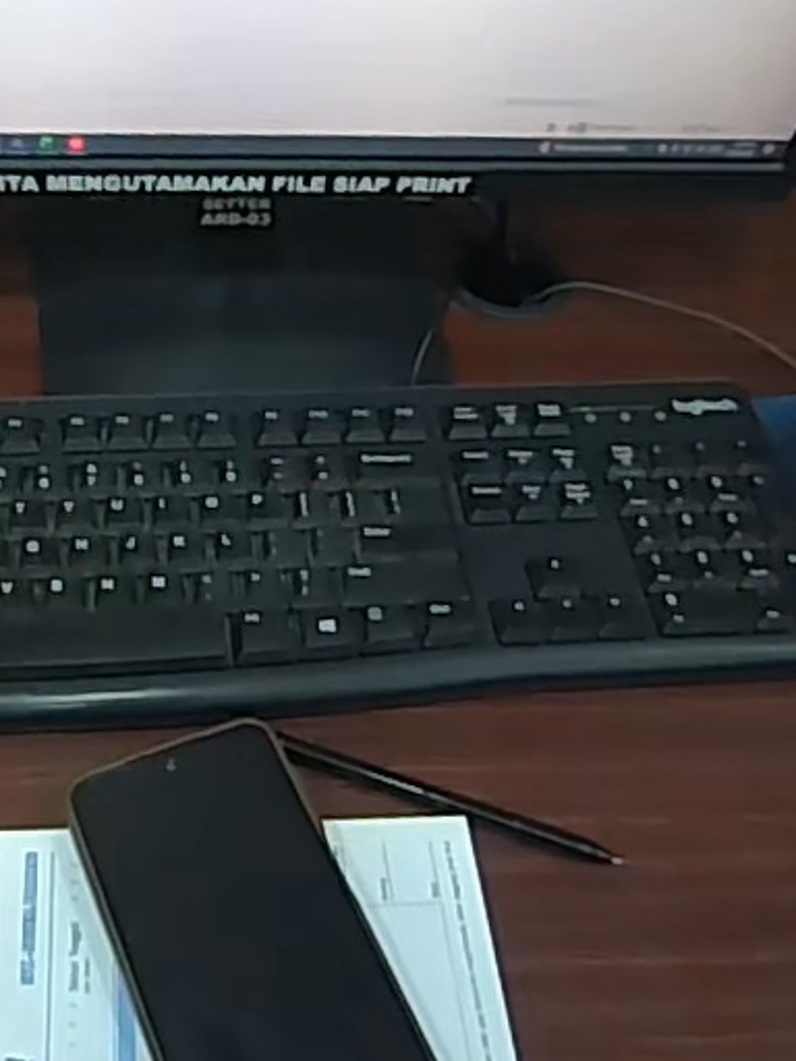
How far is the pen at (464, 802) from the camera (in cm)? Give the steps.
Edge pixels: (282, 745), (623, 858)
Real size across the view ≈ 12.8 cm
Apparent size = √((623 - 282)² + (858 - 745)²) = 359 px
Focal length ≈ 1190 px
Distance from the camera = focal length · real size / apparent size = 1190 · 12.8 / 359 = 42.4 cm
